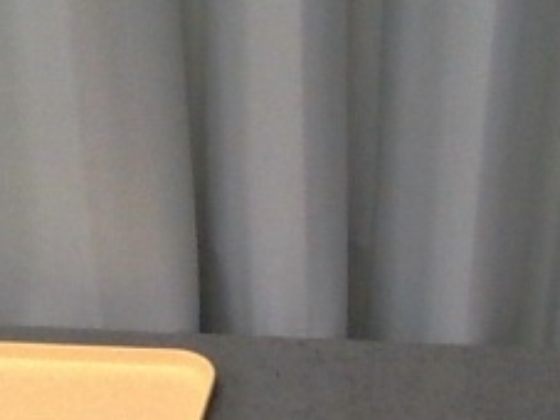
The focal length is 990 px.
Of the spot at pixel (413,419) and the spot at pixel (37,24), the spot at pixel (37,24) is higher.
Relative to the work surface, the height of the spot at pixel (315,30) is twenty-two centimetres.
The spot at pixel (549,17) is twenty-two centimetres above the work surface.
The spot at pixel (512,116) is sixteen centimetres above the work surface.
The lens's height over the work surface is thirty-five centimetres.
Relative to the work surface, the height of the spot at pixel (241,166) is twelve centimetres.
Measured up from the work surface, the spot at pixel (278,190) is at eleven centimetres.
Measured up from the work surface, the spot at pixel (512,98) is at seventeen centimetres.
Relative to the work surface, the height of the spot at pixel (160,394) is zero centimetres.
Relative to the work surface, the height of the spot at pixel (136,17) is twenty-three centimetres.
